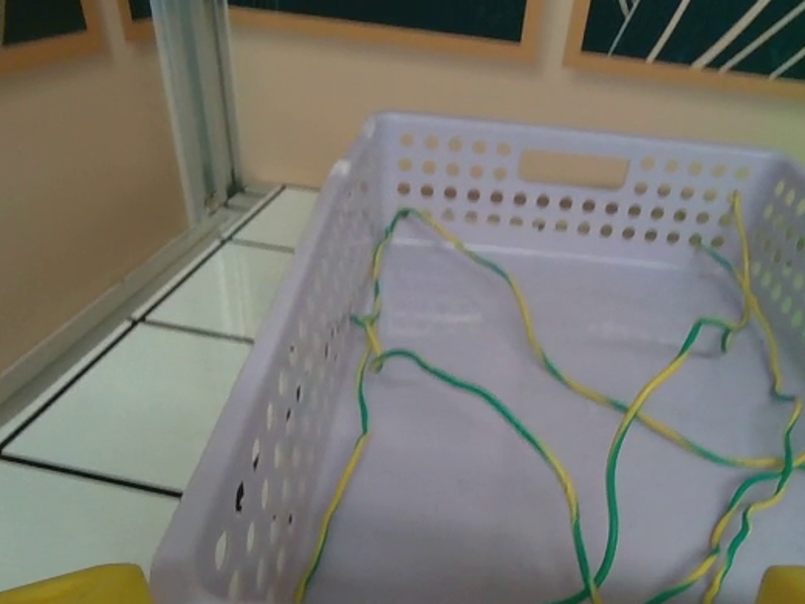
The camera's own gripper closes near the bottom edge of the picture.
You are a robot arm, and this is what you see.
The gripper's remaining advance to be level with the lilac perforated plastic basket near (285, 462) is 0.088 m.
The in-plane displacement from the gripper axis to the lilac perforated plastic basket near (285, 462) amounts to 0.051 m left and 0.036 m down.
